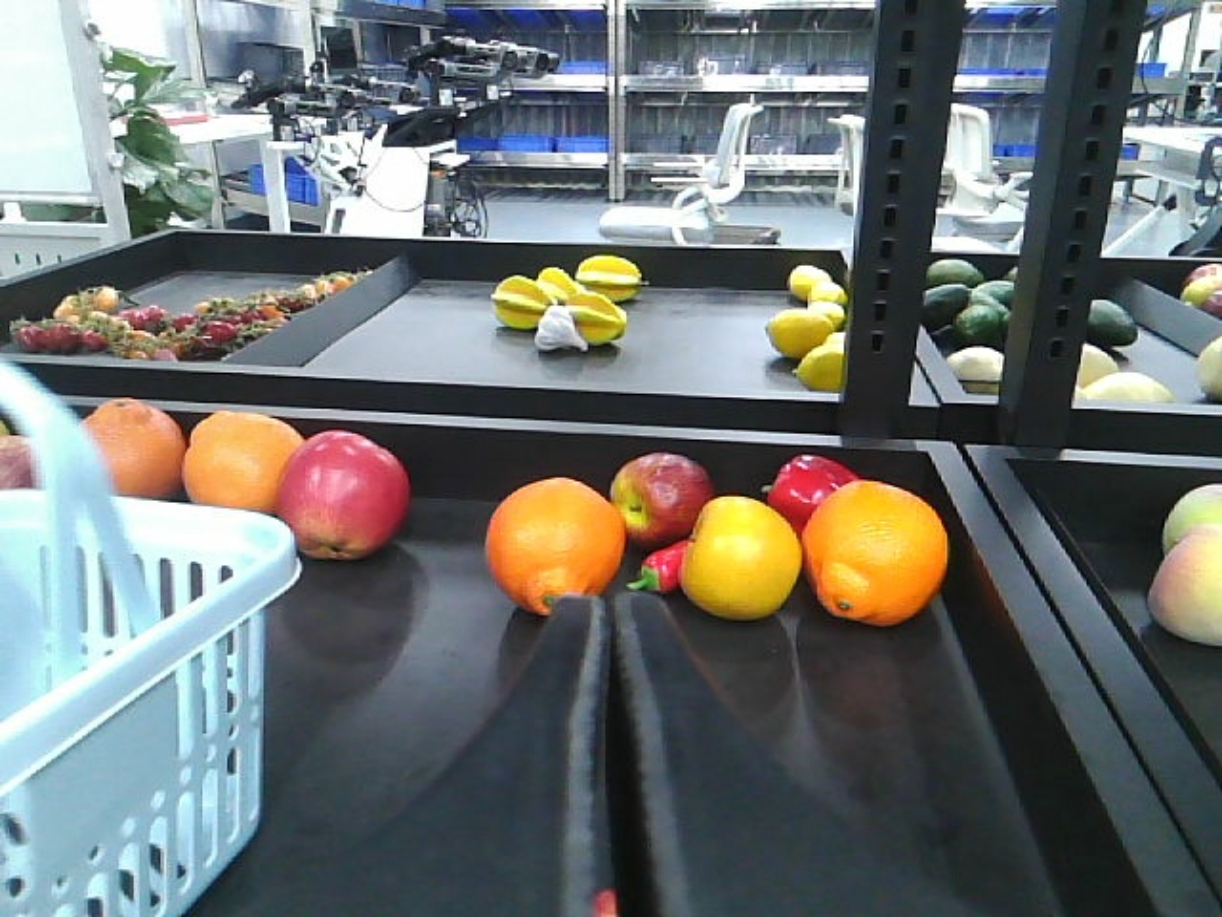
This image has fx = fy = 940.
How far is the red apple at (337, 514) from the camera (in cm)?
67.5
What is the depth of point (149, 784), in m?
0.35
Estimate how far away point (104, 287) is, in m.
1.44
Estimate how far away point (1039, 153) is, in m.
0.72
